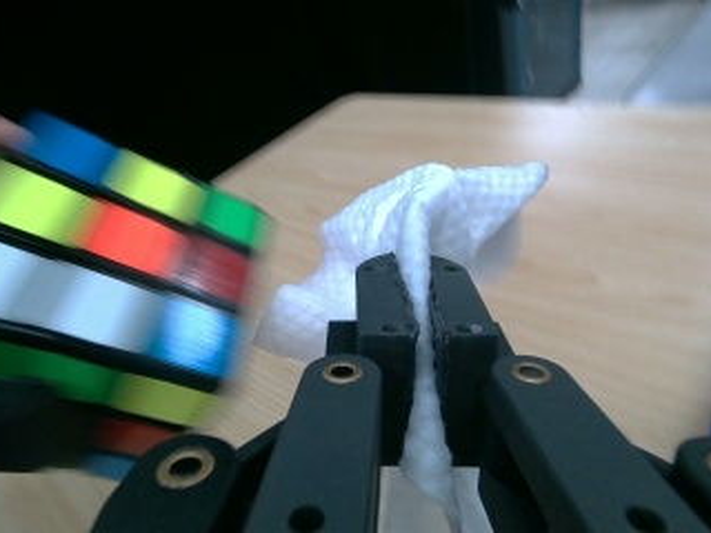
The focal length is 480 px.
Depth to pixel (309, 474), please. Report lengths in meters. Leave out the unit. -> 0.052
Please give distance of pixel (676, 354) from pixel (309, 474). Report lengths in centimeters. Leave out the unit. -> 24.5
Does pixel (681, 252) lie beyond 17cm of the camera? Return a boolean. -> true
